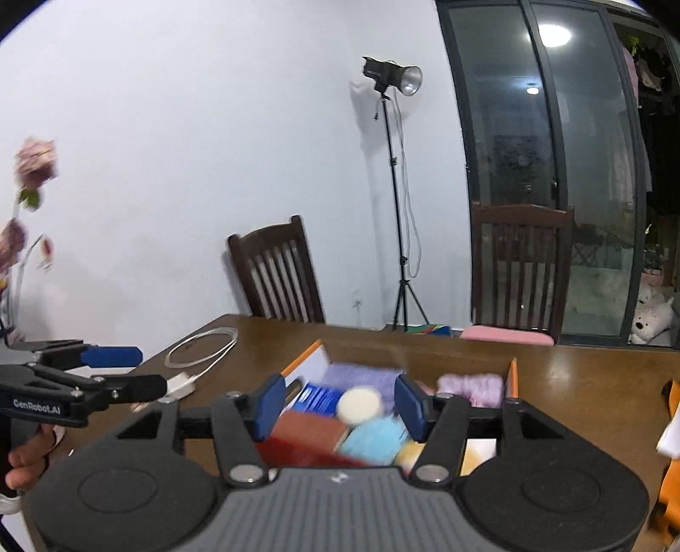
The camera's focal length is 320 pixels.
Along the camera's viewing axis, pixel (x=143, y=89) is 57 cm out.
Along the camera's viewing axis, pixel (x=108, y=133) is 52 cm out.
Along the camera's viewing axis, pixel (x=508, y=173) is 156 cm out.
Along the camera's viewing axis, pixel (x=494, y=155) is 156 cm out.
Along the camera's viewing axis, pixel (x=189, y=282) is 82 cm out.
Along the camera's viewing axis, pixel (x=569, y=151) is 131 cm out.
